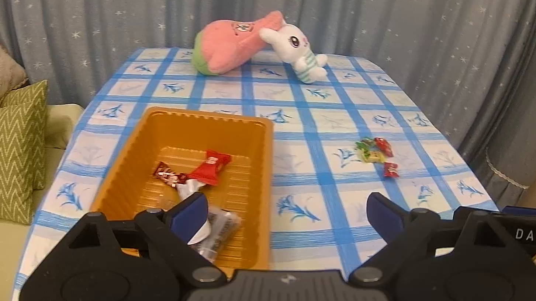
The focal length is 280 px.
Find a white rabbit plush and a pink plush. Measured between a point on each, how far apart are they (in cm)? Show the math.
White rabbit plush: pixel (295, 51), depth ≈ 63.2 cm
Pink plush: pixel (232, 47), depth ≈ 62.0 cm
Difference across the image ≈ 14.8 cm
Depth difference = 63.2 − 62.0 = 1.2 cm
Total distance = √(difference across the image² + depth difference²) = √(14.8² + 1.2²) = 14.8 cm
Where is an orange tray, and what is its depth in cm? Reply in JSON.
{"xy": [163, 131], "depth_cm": 43.2}
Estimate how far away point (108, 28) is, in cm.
75.6
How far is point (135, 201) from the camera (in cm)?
33.7
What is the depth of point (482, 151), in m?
1.346
